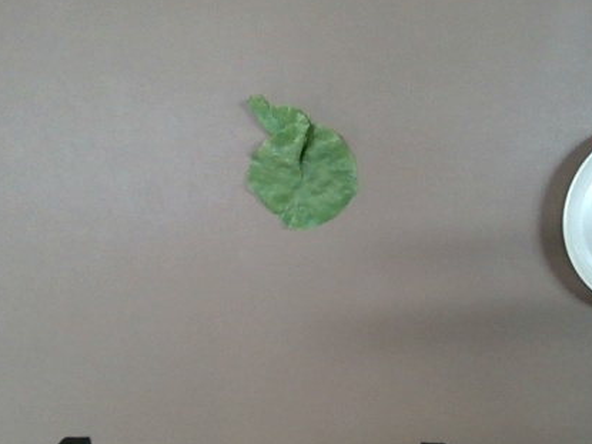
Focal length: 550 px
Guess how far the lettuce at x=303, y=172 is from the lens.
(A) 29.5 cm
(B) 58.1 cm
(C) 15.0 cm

(B) 58.1 cm

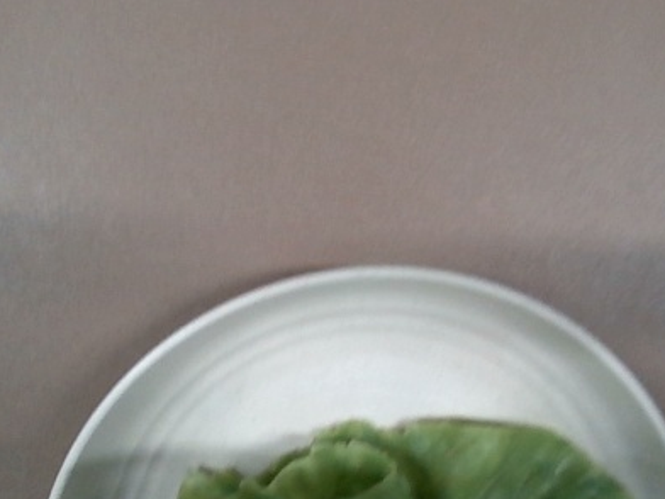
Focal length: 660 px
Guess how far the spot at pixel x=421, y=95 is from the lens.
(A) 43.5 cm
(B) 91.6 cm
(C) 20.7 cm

(C) 20.7 cm

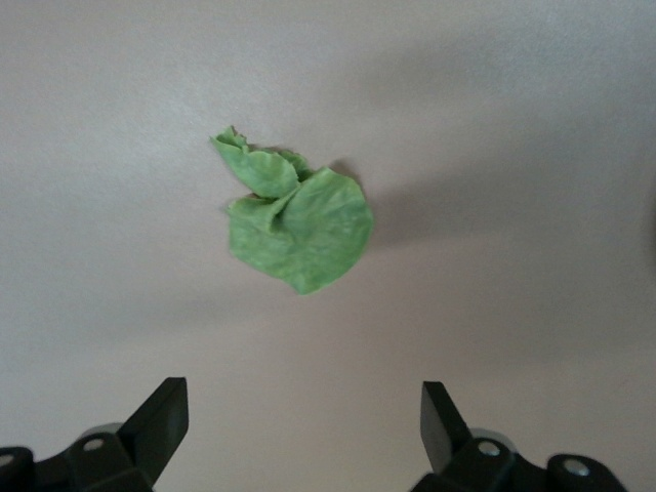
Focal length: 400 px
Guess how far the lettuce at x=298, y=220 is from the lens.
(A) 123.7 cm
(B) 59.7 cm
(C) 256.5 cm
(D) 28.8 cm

(D) 28.8 cm

